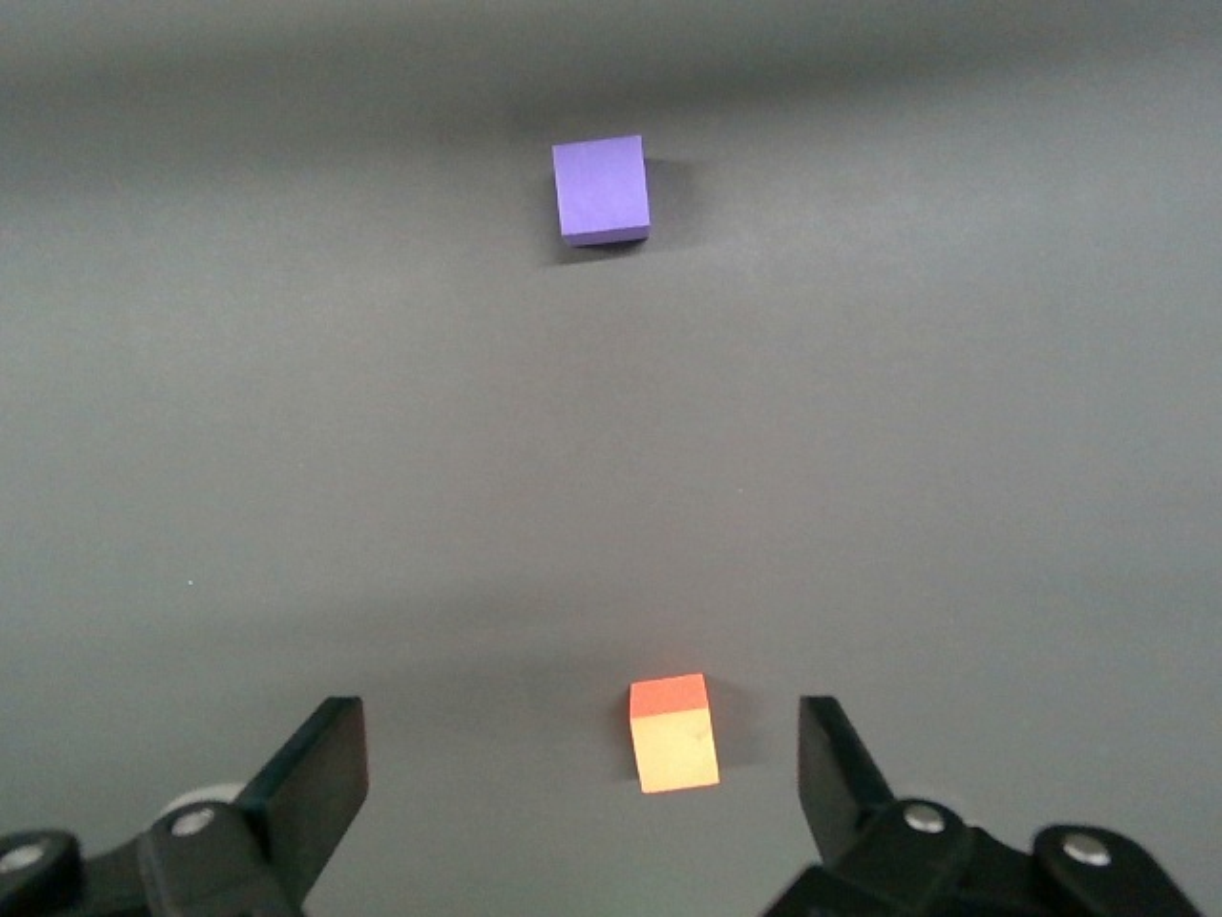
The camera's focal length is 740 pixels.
(1) how far away is the small violet-purple matte cube at pixel column 600, row 190 from the small orange-red matte cube at pixel column 674, row 732
Solution: 39.5 centimetres
(2) What's the camera depth reading for the small orange-red matte cube at pixel column 674, row 732?
Solution: 55.2 centimetres
(3) I want to know how far the small violet-purple matte cube at pixel column 600, row 190 is from the camera.
Solution: 50.3 centimetres
(4) Looking at the small orange-red matte cube at pixel column 674, row 732, how wide is it?
Solution: 6.2 centimetres
